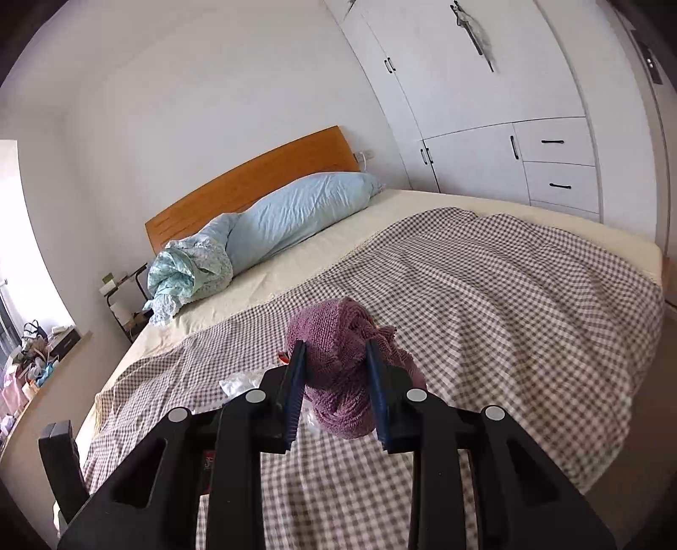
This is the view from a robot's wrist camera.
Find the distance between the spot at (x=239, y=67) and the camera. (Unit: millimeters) 1469 mm.
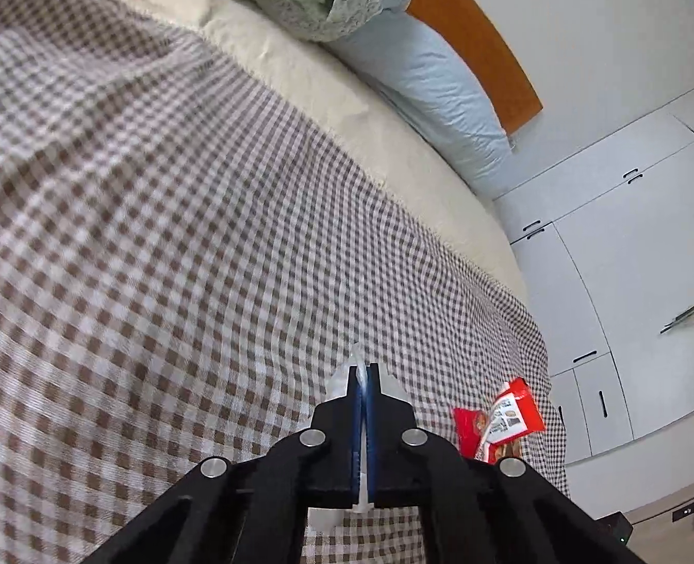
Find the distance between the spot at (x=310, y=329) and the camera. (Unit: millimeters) 232 mm.
